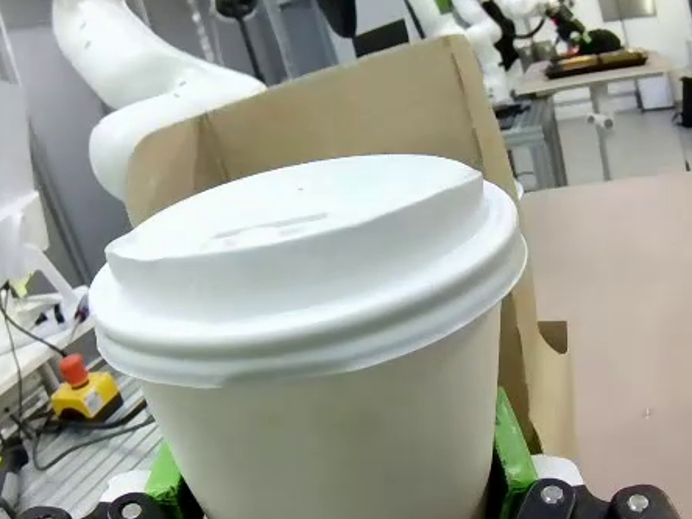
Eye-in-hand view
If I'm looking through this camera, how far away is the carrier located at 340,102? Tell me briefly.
The carrier located at 340,102 lies at roughly 157 mm from the camera.
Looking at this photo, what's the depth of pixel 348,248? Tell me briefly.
The distance from the camera to pixel 348,248 is 73 mm.
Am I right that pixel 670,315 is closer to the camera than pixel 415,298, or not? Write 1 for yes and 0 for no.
0
